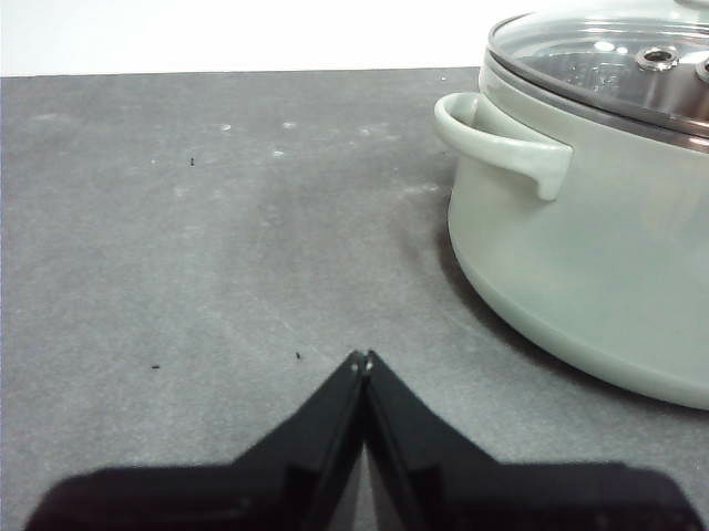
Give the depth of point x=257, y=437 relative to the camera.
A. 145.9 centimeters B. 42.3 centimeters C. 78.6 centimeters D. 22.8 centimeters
D
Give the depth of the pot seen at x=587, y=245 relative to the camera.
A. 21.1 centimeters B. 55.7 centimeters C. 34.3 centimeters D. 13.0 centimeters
A
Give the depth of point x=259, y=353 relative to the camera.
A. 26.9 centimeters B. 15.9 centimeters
A
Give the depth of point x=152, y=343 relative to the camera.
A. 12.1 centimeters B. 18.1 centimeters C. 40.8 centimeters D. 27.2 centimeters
D
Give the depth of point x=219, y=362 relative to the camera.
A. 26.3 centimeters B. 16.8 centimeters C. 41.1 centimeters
A
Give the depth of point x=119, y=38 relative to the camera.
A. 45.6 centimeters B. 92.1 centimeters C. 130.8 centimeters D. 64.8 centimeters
D
